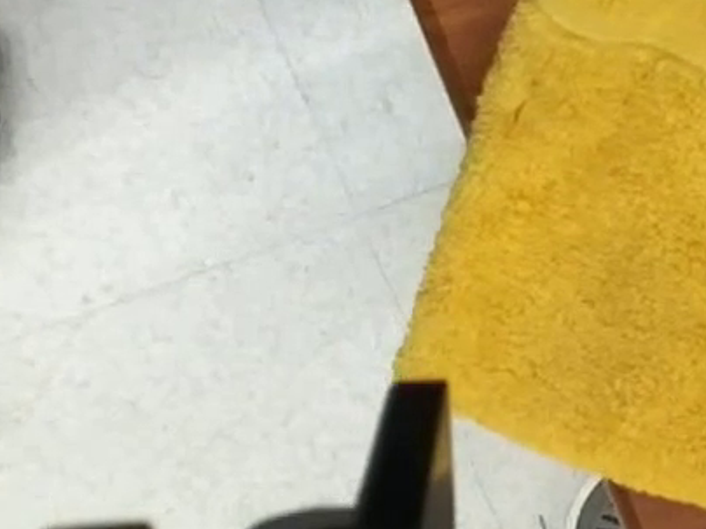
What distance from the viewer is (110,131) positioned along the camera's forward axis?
1294 mm

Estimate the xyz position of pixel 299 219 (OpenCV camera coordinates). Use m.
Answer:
(-0.049, -0.045, 1.298)

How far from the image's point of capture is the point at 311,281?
1.32m

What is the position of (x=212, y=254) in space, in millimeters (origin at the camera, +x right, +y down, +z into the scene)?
(-136, -10, 1328)

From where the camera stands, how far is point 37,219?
1341mm

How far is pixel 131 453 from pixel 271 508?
159 mm

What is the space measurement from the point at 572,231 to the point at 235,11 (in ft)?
3.01

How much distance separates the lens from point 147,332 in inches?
54.02

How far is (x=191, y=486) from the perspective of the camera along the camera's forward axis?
4.726ft

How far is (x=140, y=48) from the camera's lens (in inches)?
49.48

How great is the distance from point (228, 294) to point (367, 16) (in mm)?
325

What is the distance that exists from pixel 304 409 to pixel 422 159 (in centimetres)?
31.0

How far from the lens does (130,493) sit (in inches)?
57.18

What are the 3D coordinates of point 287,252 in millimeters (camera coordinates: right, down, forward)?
(-62, -12, 1313)

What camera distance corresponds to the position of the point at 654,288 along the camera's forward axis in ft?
1.15

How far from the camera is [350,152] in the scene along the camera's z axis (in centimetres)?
126.1
